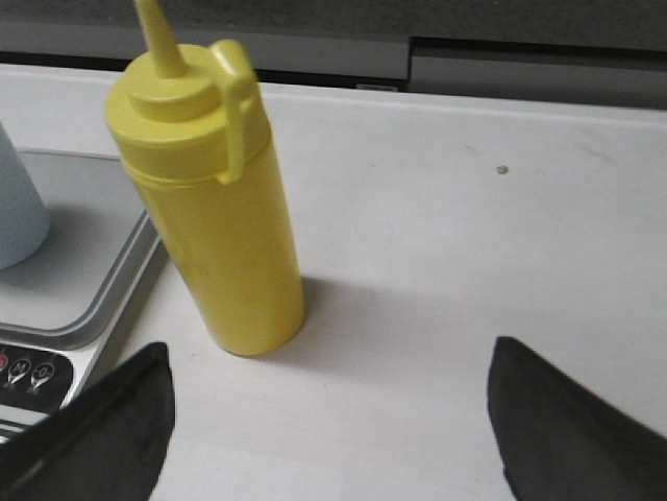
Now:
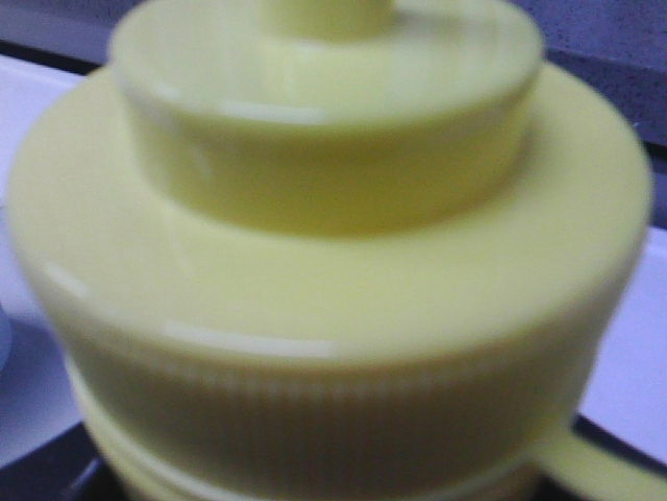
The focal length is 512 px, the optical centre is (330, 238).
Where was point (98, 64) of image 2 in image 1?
[43, 52]
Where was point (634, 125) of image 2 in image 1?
[423, 32]
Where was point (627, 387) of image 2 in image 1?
[431, 195]
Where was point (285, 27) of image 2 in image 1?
out of view
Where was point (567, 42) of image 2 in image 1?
out of view
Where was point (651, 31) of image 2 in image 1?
out of view
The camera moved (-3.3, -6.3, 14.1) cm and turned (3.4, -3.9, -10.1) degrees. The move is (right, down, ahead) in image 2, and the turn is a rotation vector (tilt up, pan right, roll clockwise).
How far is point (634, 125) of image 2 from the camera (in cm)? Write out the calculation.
Same point in image 1: (423, 32)
Lens distortion: small
With the camera's turn undone = (423, 32) rotated by (-3.4, 3.9, 10.1) degrees = (489, 86)
Disparity in x = 489 - 634 = -145 px
Pixels from centre = 489 - 330 = 159 px
Depth = (focal length * move right - pixels from centre * move ahead) / disparity = (512 * (-3.3) - 159 * 14.1) / (-145) = (-1689.6 - 2241.9) / (-145) = -3931.5 / (-145) = 27.1 cm
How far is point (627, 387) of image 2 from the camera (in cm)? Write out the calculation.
Same point in image 1: (431, 195)
Lens distortion: small
With the camera's turn undone = (431, 195) rotated by (-3.4, 3.9, 10.1) degrees = (471, 247)
Disparity in x = 471 - 627 = -156 px
Pixels from centre = 471 - 330 = 141 px
Depth = (focal length * move right - pixels from centre * move ahead) / disparity = (512 * (-3.3) - 141 * 14.1) / (-156) = (-1689.6 - 1988.1) / (-156) = -3677.7 / (-156) = 23.6 cm
